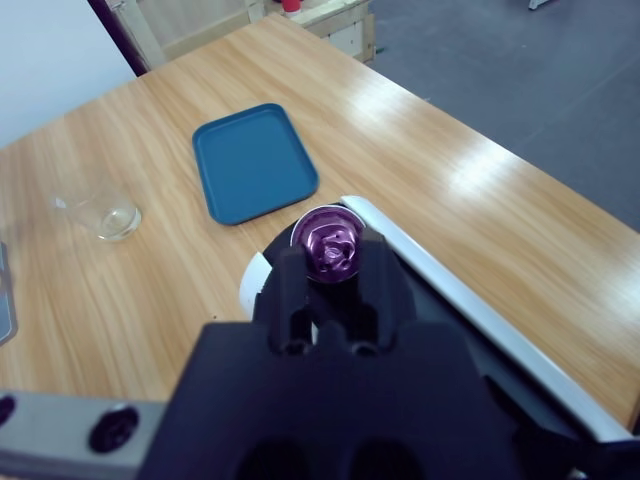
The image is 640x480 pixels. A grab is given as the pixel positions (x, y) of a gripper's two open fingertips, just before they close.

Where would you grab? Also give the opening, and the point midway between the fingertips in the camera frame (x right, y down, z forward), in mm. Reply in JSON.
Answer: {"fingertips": [[69, 221], [121, 179]], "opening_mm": 90, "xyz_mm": [-336, -79, 426]}

